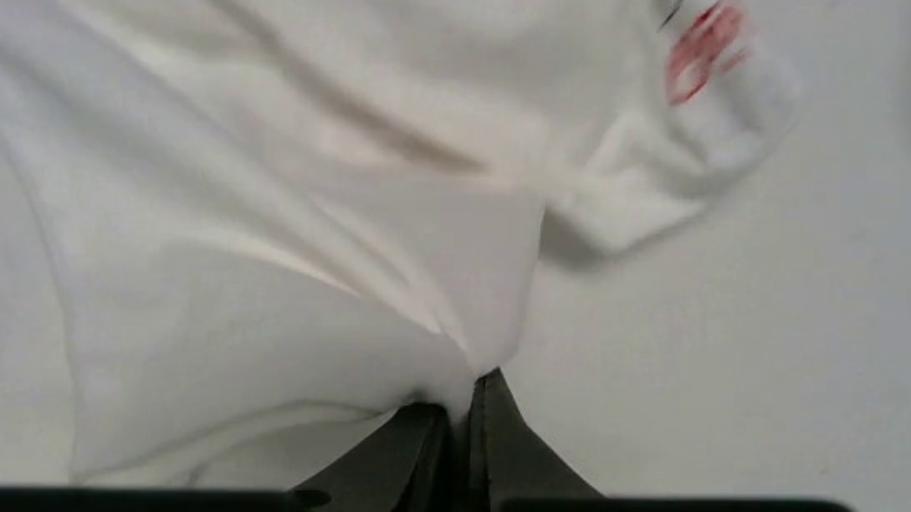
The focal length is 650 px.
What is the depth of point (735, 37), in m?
0.291
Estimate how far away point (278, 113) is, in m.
0.238
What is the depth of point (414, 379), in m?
0.140
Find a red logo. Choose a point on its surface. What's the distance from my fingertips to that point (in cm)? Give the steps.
Where the fingertips would meet: at (466, 381), depth ≈ 14.9 cm
Red logo: at (714, 45), depth ≈ 28.4 cm
Ahead = object depth − fingertip depth = 28.4 − 14.9 = 13.5 cm
Right of the fingertips ≈ 10.3 cm
Down from the fingertips ≈ -13.2 cm
Total distance = √(ahead² + right² + down²) = √(13.5² + 10.3² + (-13.2)²) = 21.5 cm
